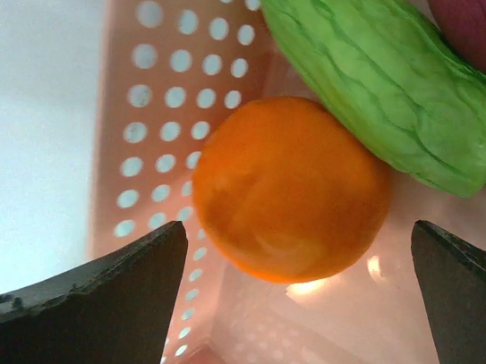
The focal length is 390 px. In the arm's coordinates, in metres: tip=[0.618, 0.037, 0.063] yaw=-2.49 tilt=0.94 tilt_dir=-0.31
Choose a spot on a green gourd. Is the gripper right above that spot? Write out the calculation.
Green gourd: pixel (387, 74)
Spot straight below the gripper: (298, 230)
Offset right in the image ≈ 0.038 m
Offset up in the image ≈ 0.055 m
Image right, in the arm's axes = (cos(yaw), sin(yaw)) = (cos(-2.49), sin(-2.49)) = (-0.795, -0.606)
Image up, in the arm's axes = (-sin(yaw), cos(yaw)) = (0.606, -0.795)
Move = offset right × image right + offset up × image up = 0.038 × (-0.795, -0.606) + 0.055 × (0.606, -0.795) = (0.003, -0.067) m
Target = tip + move = (0.618, 0.037) + (0.003, -0.067) = (0.621, -0.030) m
Distance to move = √(0.003² + (-0.067)²) = 0.067 m
Lined up (within 0.02 m)? 0.067 ≥ 0.02, so no
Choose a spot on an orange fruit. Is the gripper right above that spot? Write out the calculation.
Orange fruit: pixel (293, 190)
Spot straight below the gripper: (298, 230)
Offset right in the image ≈ 0.009 m
Offset up in the image ≈ 0.018 m
Image right, in the arm's axes = (cos(yaw), sin(yaw)) = (cos(-2.49), sin(-2.49)) = (-0.795, -0.606)
Image up, in the arm's axes = (-sin(yaw), cos(yaw)) = (0.606, -0.795)
Move = offset right × image right + offset up × image up = 0.009 × (-0.795, -0.606) + 0.018 × (0.606, -0.795) = (0.004, -0.020) m
Target = tip + move = (0.618, 0.037) + (0.004, -0.020) = (0.622, 0.017) m
Distance to move = √(0.004² + (-0.020)²) = 0.02040 m
Lined up (within 0.02 m)? 0.02040 ≥ 0.02, so no
